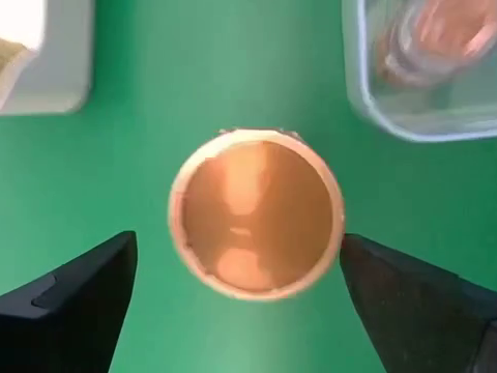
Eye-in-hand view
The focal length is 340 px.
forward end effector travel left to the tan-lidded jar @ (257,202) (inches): 0.4
